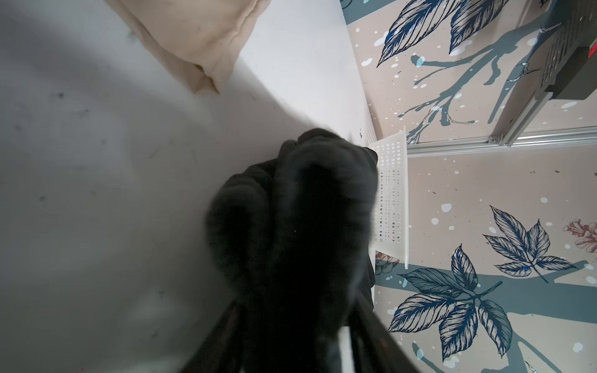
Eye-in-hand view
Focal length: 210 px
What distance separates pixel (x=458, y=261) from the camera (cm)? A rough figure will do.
70 centimeters from the camera.
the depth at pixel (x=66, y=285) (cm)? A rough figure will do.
Maybe 8 centimeters.
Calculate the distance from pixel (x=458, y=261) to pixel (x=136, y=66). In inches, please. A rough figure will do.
Around 36 inches.
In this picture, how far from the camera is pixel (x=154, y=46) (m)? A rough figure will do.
It's about 0.11 meters away.
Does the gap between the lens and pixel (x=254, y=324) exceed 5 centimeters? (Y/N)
Y
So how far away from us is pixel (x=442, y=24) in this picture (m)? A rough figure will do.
Maybe 0.45 meters.
